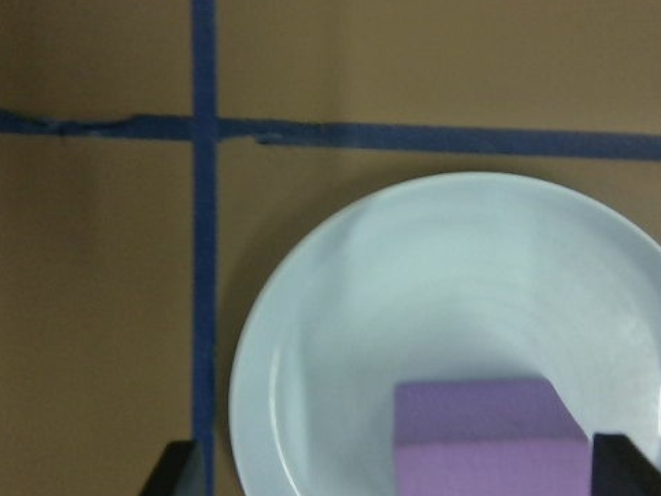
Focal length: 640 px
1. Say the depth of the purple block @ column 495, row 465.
About 8.6 in from the camera.
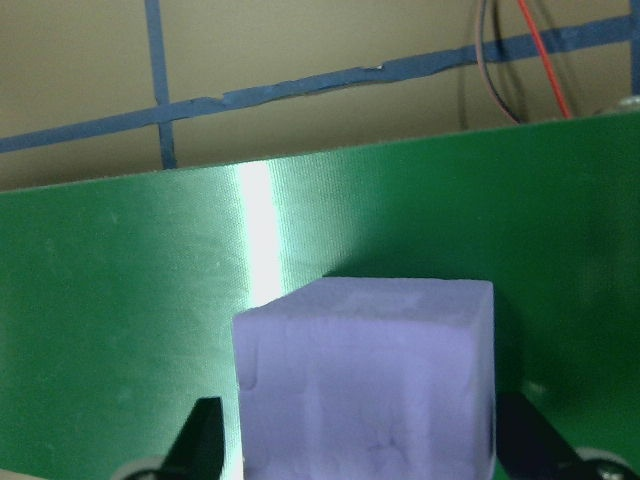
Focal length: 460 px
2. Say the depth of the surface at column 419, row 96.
About 8.5 in from the camera.
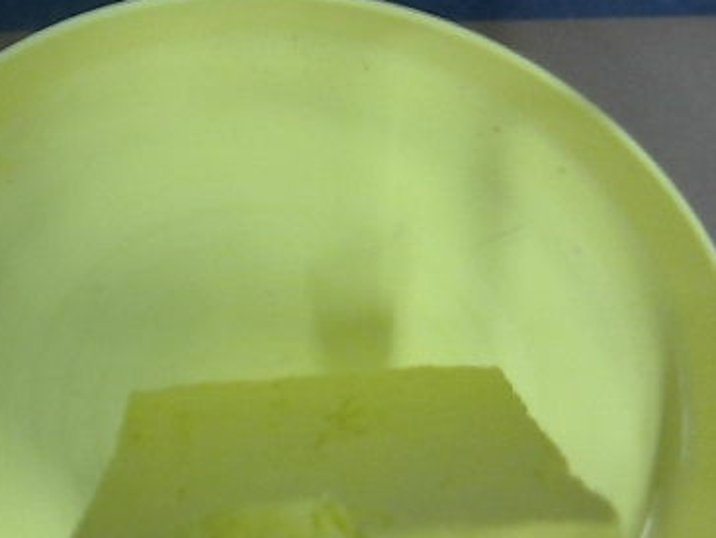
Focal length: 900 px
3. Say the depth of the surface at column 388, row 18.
About 6.9 in from the camera.
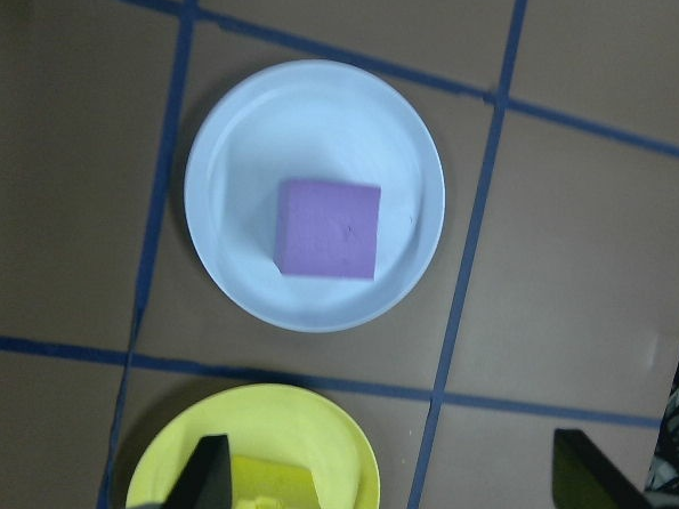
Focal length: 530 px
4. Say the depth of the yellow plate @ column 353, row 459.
About 16.8 in from the camera.
